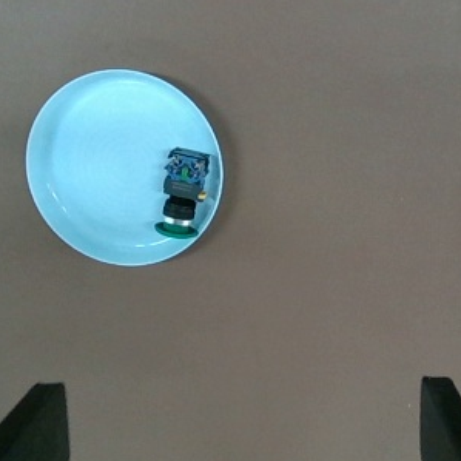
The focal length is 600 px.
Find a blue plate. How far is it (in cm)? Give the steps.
Location: (104, 134)
Edge pixels: (58, 234), (190, 102)
Size in the image = sqrt((190 - 58)**2 + (234 - 102)**2) = 187 px
Physical size ~ 17.9 cm
Depth = focal length * physical size / size in the image = 600 * 17.9 / 187 = 57.4 cm
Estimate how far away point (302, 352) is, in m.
0.589
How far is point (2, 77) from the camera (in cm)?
55.5
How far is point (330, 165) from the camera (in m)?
0.549
